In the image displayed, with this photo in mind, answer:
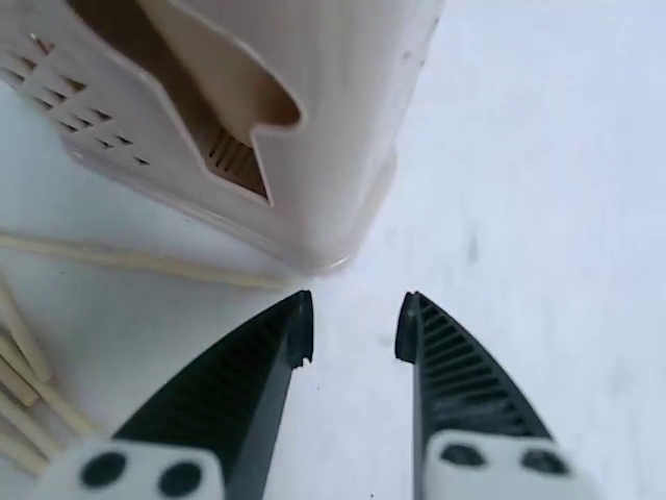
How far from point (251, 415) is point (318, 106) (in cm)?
5.9

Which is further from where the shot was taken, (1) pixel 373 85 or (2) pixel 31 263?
(2) pixel 31 263

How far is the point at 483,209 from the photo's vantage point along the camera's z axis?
0.722ft

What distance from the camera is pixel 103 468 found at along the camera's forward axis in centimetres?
7.4

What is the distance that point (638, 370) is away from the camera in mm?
200

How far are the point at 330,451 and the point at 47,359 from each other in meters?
0.12

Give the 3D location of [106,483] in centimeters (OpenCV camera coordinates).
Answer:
(-3.6, 3.5, 7.1)

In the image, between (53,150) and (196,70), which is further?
(53,150)

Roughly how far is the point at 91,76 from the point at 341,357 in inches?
5.29

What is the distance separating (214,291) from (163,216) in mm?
43

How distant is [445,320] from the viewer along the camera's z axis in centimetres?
12.2

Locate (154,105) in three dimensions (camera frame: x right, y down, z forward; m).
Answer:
(-0.046, -0.035, 0.116)

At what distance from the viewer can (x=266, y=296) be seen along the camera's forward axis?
0.668ft

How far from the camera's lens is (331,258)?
198 millimetres

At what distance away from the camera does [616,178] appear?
22.7cm

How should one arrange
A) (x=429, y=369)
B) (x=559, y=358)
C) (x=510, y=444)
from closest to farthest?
(x=510, y=444), (x=429, y=369), (x=559, y=358)

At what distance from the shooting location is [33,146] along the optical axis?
220mm

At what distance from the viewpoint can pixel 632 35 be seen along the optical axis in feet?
0.83

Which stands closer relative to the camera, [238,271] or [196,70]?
[196,70]

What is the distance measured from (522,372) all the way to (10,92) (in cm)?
27.2

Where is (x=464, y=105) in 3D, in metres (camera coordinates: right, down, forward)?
(0.062, -0.073, 0.238)

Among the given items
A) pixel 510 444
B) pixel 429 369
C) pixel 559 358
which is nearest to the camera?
pixel 510 444

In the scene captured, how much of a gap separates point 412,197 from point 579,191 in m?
0.08
